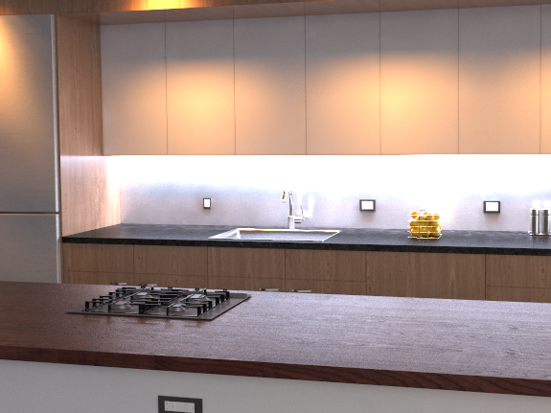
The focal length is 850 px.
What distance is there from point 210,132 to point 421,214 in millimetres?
1500

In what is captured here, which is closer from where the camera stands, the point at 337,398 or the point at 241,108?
the point at 337,398

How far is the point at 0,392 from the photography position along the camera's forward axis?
3.15 meters

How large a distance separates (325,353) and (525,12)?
10.0 ft

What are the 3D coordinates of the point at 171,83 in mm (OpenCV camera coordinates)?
(-702, -826, 5710)

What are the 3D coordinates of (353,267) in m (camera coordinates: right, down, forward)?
(0.45, 0.35, 4.89)

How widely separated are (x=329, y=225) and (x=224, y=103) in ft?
3.52

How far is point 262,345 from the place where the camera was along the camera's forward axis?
2922 millimetres

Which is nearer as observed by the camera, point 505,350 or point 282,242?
point 505,350

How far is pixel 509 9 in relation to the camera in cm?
503

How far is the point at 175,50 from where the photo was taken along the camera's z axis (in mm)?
5678

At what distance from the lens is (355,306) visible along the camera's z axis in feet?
11.6

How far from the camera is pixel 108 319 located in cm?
337

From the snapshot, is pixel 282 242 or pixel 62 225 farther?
pixel 62 225

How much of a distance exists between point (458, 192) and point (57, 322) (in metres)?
2.98

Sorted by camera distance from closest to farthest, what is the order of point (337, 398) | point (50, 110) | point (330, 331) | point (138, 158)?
1. point (337, 398)
2. point (330, 331)
3. point (50, 110)
4. point (138, 158)

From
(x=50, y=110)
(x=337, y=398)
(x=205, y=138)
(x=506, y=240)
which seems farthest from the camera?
(x=205, y=138)

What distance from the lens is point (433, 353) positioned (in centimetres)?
278

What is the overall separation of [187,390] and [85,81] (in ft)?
10.6

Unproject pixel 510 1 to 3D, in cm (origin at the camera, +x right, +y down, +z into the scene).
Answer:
(136, -119, 486)

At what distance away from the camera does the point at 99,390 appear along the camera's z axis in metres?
3.03

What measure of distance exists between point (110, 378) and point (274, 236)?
106 inches

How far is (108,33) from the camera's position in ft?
19.1
